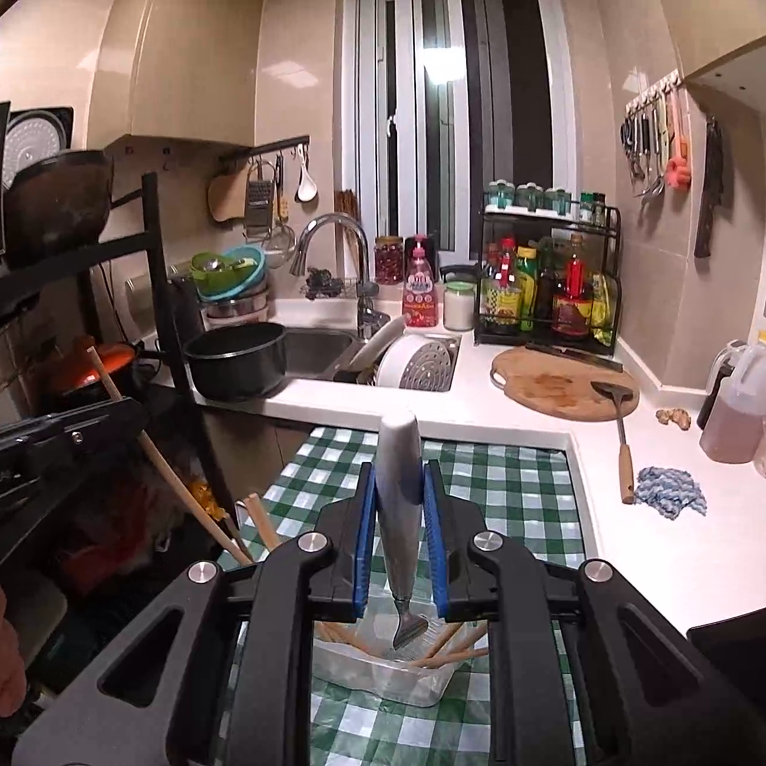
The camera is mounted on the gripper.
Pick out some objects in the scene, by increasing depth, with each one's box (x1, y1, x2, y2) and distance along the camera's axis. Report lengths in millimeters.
1. clear plastic container: [313, 586, 461, 707], 228 mm
2. blue white cloth: [635, 467, 707, 520], 384 mm
3. ginger root: [656, 408, 692, 431], 559 mm
4. spatula with wooden handle: [591, 381, 635, 504], 612 mm
5. black cooking pot: [184, 322, 286, 401], 619 mm
6. round wooden cutting board: [491, 347, 639, 422], 706 mm
7. black spice rack: [474, 194, 622, 355], 882 mm
8. green plastic bowl: [190, 252, 258, 297], 981 mm
9. pink soap bottle: [403, 241, 438, 328], 1048 mm

